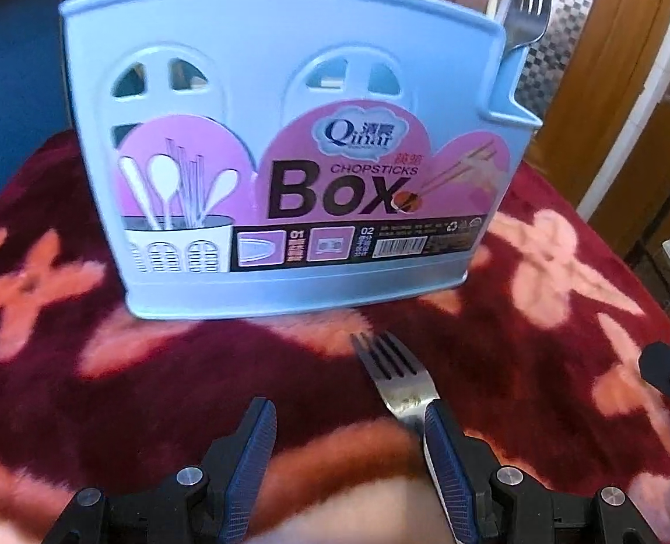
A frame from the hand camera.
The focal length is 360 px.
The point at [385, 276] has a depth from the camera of 7 in.
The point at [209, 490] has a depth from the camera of 3 in.
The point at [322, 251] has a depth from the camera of 6 in.
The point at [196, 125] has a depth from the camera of 4 in.
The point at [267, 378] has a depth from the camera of 5 in.
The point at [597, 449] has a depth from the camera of 5 in.
